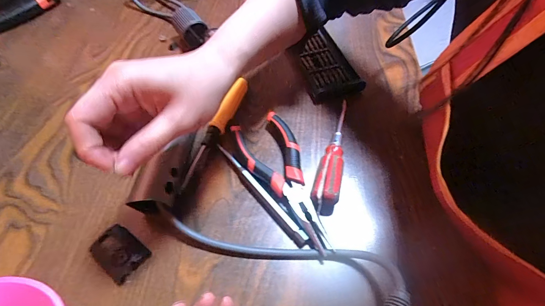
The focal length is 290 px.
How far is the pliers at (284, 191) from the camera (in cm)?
28.6
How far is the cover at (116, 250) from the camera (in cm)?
24.8
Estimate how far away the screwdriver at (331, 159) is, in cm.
30.2
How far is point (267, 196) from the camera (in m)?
0.28
